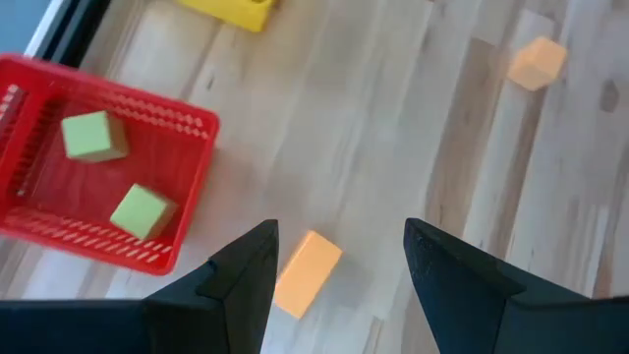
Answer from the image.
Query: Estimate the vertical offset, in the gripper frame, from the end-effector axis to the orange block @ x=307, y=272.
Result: It's 9.2 centimeters down.
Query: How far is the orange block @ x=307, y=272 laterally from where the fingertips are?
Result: Estimate: 1.8 centimeters left.
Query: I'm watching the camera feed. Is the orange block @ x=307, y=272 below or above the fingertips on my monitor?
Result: The orange block @ x=307, y=272 appears below the fingertips in the picture.
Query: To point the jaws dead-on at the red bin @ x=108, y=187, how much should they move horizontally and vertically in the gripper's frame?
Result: Move the gripper 18.1 centimeters left and 3.8 centimeters down.
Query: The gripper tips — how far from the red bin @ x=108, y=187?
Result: 23.4 centimeters, roughly.
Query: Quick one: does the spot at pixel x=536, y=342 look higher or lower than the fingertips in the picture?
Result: In the picture, the spot at pixel x=536, y=342 appears lower than the fingertips.
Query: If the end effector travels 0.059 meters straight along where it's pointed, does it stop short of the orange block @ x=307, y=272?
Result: Yes.
